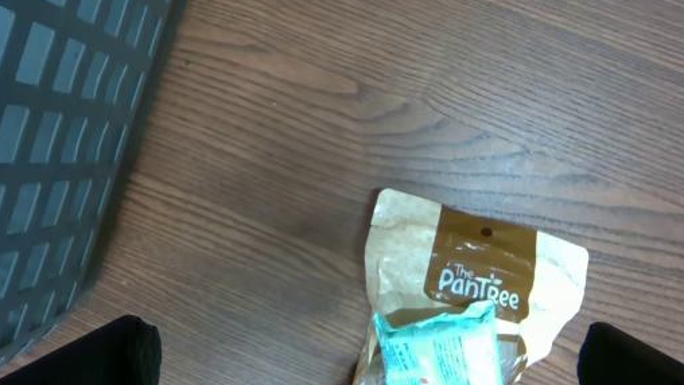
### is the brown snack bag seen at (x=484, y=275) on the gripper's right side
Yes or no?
Yes

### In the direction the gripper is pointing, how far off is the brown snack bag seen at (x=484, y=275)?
About 15.8 cm

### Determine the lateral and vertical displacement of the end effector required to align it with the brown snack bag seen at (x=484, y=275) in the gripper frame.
7.8 cm right; 10.2 cm down

